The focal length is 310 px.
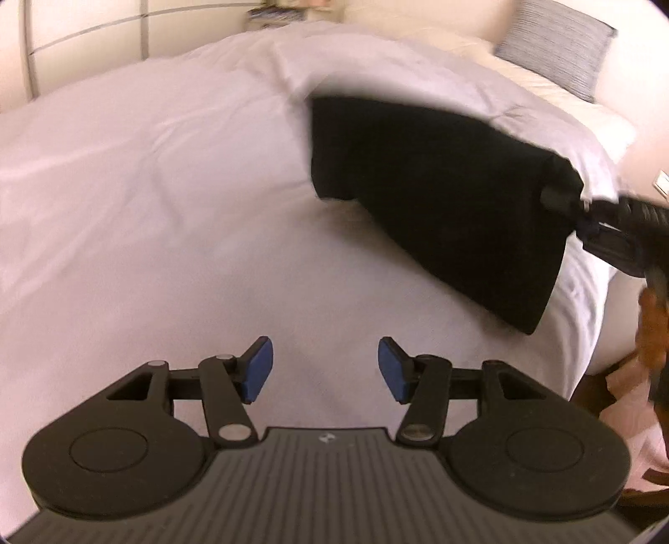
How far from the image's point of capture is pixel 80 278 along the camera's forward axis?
8.72 inches

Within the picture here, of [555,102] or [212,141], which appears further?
[555,102]

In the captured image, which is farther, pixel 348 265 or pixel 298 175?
pixel 298 175

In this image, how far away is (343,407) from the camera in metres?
0.188

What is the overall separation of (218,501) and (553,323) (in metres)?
0.333

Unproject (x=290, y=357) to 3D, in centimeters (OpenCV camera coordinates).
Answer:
(-2.7, 6.3, 20.6)

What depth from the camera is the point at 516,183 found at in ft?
0.663

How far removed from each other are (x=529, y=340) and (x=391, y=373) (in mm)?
212

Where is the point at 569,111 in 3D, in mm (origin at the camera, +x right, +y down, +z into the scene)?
(864, -559, 752)

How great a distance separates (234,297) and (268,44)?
857mm

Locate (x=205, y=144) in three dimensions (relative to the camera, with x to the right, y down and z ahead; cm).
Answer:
(-18.9, -18.6, 42.1)

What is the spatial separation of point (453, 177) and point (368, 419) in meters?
0.187

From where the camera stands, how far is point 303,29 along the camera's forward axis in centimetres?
100.6

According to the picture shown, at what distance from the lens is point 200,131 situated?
17.60 inches

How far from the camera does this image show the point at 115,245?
26.5 cm

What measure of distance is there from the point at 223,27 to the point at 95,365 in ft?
7.600

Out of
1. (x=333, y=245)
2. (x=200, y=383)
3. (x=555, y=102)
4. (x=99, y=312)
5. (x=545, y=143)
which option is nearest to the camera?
(x=200, y=383)

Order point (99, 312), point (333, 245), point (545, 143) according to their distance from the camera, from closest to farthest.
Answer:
1. point (99, 312)
2. point (333, 245)
3. point (545, 143)

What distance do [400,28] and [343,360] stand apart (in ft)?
5.335

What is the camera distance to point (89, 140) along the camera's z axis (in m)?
0.398

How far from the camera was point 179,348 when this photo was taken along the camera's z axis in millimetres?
193

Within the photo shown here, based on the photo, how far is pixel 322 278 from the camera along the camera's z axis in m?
0.257

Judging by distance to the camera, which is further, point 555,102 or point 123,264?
point 555,102
